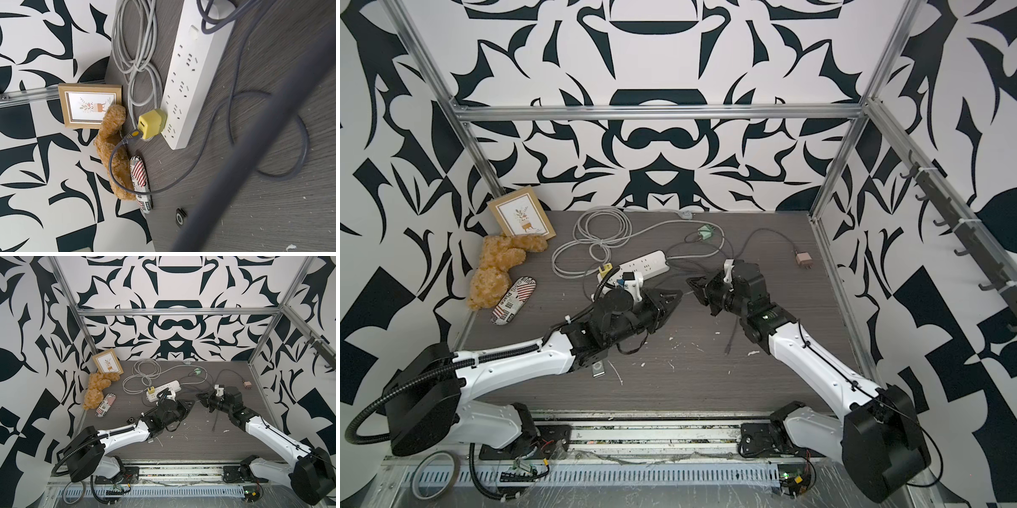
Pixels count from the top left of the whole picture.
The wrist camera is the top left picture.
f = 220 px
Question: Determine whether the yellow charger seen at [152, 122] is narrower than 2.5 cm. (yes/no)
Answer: no

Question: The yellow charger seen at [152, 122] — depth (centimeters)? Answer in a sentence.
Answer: The yellow charger seen at [152, 122] sits about 38 cm away.

